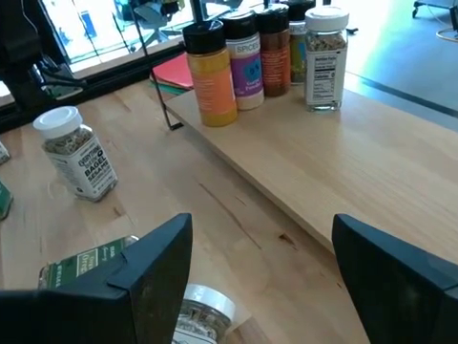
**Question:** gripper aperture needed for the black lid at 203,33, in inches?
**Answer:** 1.6 in

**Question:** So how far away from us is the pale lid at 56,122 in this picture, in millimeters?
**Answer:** 309 mm

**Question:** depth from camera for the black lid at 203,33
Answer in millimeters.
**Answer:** 308 mm

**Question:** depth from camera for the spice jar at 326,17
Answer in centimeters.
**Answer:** 29.6 cm

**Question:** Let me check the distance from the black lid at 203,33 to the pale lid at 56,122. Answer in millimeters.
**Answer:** 172 mm

